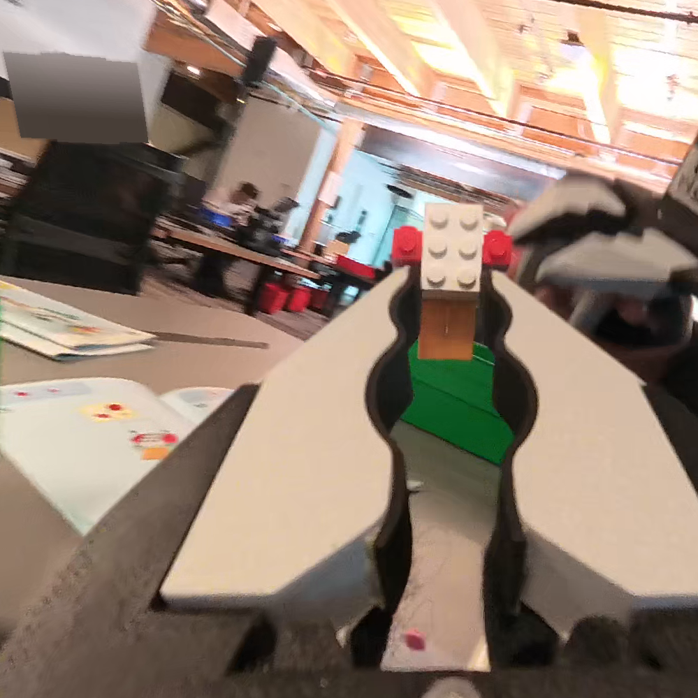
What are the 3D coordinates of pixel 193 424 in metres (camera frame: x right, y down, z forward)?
(-0.096, 0.050, 0.404)

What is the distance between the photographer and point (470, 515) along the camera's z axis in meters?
0.434

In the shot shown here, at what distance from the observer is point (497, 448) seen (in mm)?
592

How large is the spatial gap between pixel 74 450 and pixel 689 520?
1.063ft

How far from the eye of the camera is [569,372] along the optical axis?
93 mm

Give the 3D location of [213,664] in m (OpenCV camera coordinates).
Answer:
(-0.013, 0.032, 0.062)

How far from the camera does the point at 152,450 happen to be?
0.346 m

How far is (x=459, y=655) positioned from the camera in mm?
260

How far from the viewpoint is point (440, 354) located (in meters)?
0.159

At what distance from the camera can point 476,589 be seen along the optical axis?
324 mm

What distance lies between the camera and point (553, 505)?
2.79 inches

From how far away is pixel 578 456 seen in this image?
0.252 feet

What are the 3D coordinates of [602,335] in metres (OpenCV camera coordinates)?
(0.133, -0.006, 0.271)
